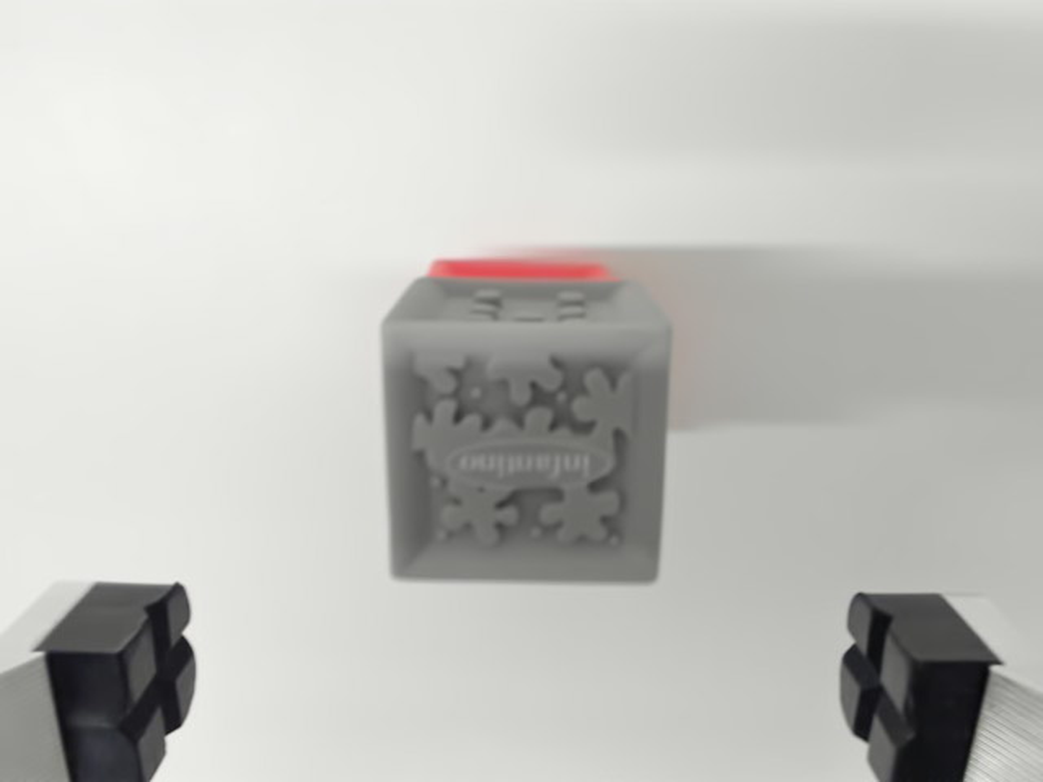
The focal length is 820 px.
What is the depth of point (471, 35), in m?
0.235
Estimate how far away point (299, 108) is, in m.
0.240
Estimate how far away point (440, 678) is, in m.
0.291
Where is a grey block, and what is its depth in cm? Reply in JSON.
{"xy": [527, 383], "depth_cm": 15.2}
